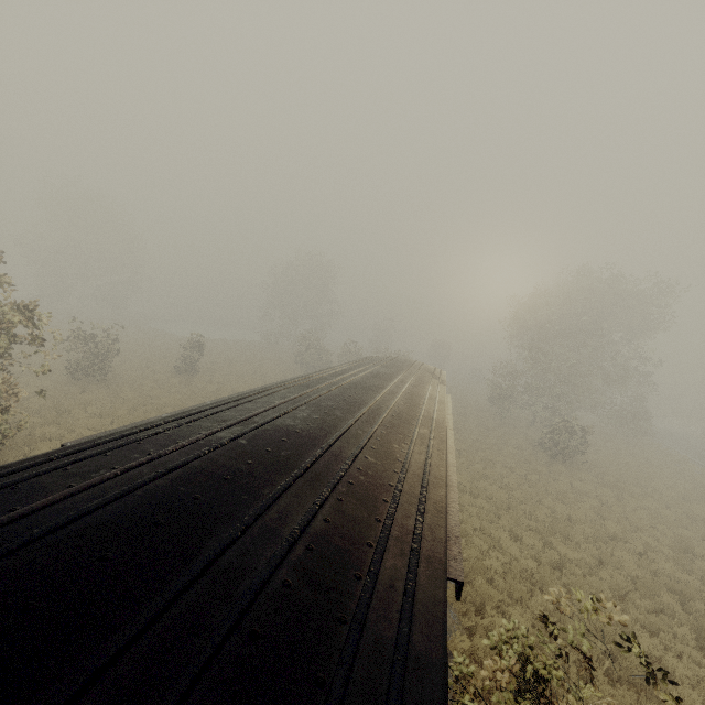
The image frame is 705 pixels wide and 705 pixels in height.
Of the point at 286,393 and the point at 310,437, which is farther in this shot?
the point at 286,393

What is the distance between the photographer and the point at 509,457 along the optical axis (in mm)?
20797

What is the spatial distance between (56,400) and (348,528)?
68.8 ft

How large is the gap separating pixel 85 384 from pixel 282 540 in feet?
77.2

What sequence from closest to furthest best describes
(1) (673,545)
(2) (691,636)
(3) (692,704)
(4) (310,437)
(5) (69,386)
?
(4) (310,437), (3) (692,704), (2) (691,636), (1) (673,545), (5) (69,386)

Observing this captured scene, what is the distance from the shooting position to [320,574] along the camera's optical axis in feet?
6.71

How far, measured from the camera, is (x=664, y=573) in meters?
12.2

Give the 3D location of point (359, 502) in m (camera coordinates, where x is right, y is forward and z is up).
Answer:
(0.06, 2.92, -1.24)

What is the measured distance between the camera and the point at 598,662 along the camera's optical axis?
27.5ft

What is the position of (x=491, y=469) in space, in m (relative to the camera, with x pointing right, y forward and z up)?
(7.32, 18.52, -6.16)

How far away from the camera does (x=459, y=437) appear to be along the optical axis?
78.8ft

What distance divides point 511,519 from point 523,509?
207cm

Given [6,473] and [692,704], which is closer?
[6,473]

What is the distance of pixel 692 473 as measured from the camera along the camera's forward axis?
24.7m

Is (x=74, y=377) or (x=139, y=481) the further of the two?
(x=74, y=377)

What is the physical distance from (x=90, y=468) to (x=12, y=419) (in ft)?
53.3

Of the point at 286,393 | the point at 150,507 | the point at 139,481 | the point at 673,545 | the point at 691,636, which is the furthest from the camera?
the point at 673,545

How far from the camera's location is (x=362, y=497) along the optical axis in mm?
3016
